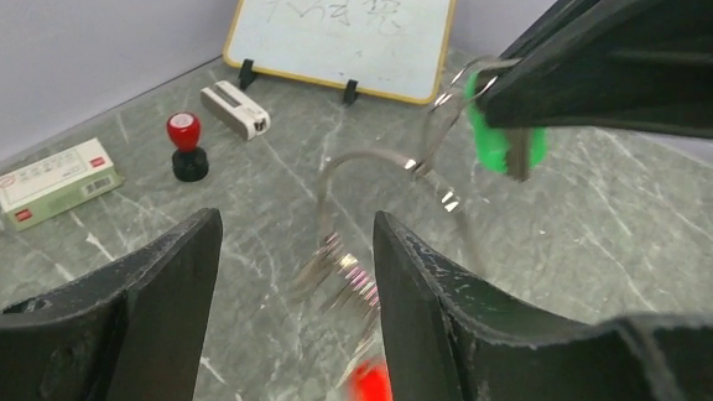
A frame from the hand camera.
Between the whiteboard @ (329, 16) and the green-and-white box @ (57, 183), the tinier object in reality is the green-and-white box.
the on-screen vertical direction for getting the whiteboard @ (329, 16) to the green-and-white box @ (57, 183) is down
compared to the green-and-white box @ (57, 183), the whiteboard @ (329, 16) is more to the right in this shot.
